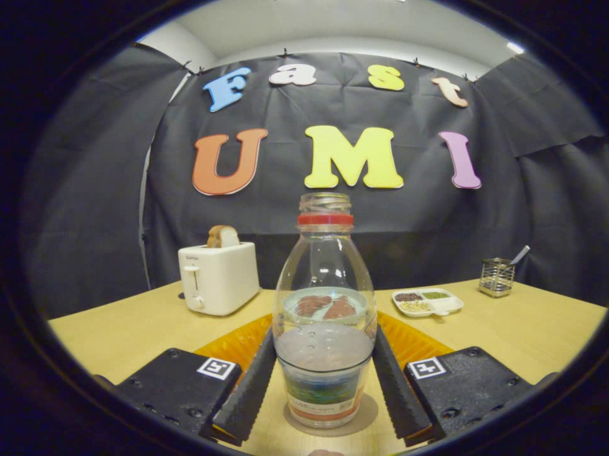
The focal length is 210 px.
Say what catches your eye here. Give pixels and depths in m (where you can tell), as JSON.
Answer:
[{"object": "wooden table", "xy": [521, 330]}, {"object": "toaster", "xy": [219, 277], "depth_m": 0.390}, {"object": "wire utensil holder", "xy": [497, 277]}, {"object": "divided dish", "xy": [427, 303], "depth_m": 0.387}, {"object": "uncapped juice bottle", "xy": [323, 304], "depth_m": 0.092}]

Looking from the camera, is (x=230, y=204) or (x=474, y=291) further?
(x=230, y=204)

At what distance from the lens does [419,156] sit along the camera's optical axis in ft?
2.213

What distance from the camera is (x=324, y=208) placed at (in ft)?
0.341

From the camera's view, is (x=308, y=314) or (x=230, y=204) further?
(x=230, y=204)

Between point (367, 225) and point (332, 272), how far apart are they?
593 millimetres

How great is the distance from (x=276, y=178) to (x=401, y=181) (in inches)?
17.51

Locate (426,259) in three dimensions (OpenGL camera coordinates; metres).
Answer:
(0.427, -0.127, -0.633)

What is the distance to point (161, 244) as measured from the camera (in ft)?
2.372

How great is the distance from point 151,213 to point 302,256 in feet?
3.044

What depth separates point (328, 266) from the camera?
0.099m

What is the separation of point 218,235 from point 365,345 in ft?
1.503

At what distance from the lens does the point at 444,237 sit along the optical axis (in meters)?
0.633

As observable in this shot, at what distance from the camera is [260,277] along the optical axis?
0.664 m

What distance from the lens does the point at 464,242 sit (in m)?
0.623

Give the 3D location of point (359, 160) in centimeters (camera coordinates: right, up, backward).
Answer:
(19.1, 28.0, -69.1)

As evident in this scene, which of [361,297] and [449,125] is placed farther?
[449,125]

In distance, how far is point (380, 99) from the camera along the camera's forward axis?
0.719m
